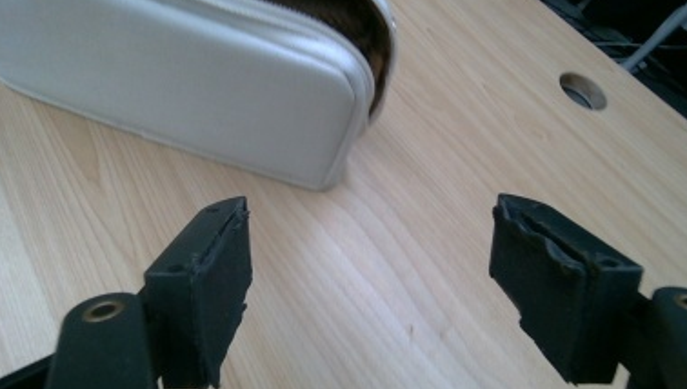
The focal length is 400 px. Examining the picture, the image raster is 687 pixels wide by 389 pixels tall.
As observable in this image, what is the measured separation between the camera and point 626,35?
1.794 meters

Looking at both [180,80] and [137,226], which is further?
[137,226]

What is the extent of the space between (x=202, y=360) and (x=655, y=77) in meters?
2.227

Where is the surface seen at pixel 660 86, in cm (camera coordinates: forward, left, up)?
(171.6, -137.9, 47.1)

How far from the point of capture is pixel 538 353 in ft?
0.722

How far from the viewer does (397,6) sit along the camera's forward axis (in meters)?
0.368

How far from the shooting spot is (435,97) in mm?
313

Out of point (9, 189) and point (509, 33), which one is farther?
point (509, 33)

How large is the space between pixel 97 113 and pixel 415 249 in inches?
7.76

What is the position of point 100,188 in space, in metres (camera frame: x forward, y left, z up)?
(0.207, 0.129, 0.003)

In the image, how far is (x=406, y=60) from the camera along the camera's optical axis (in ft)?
1.078

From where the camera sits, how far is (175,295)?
6.6cm

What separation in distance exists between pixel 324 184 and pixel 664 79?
2091 millimetres

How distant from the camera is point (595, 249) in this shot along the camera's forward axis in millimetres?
71

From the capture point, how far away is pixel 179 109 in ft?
0.644

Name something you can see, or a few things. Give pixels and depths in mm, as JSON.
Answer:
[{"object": "pouch", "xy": [180, 75], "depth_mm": 174}]

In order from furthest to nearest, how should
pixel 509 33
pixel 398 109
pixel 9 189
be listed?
pixel 509 33 → pixel 398 109 → pixel 9 189

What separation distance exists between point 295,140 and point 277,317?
3.46 inches
